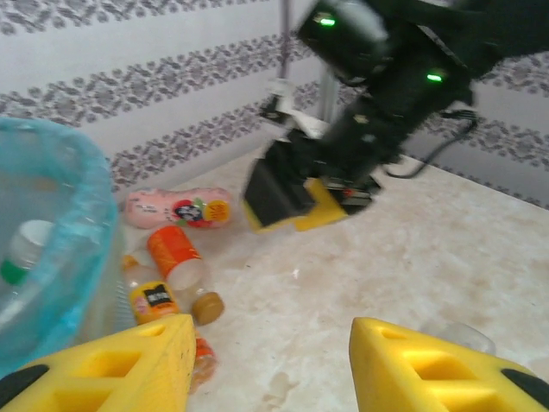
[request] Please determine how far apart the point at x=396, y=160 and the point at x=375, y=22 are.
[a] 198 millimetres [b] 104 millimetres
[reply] b
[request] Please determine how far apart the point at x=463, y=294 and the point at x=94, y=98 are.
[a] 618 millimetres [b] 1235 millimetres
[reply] a
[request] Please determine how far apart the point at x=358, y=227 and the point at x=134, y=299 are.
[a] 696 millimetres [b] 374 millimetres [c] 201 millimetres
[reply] b
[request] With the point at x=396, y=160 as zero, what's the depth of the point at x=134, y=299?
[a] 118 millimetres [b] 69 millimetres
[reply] a
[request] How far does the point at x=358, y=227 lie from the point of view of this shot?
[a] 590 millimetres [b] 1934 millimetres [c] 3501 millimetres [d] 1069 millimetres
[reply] a
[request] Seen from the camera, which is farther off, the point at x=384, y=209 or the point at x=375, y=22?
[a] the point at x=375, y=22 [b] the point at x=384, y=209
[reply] b
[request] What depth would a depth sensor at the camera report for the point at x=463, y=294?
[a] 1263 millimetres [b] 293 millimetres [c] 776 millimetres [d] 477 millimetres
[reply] d
